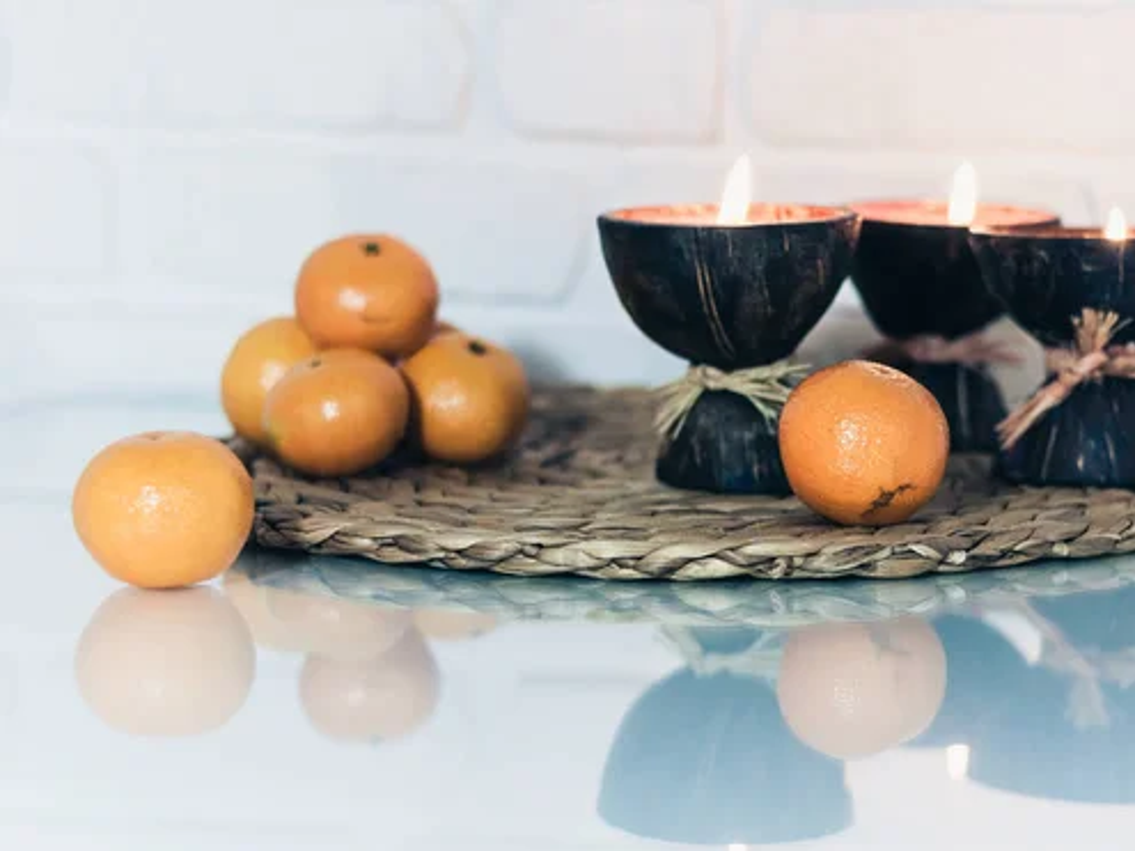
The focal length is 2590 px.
The estimated depth of the woven wicker placemat at (695, 533) from the camera is 92 centimetres.
The breadth of the orange citrus fruit at (163, 508) is about 6 centimetres.
The tangerine with stem nub at (863, 443) is roughly 6 centimetres across.
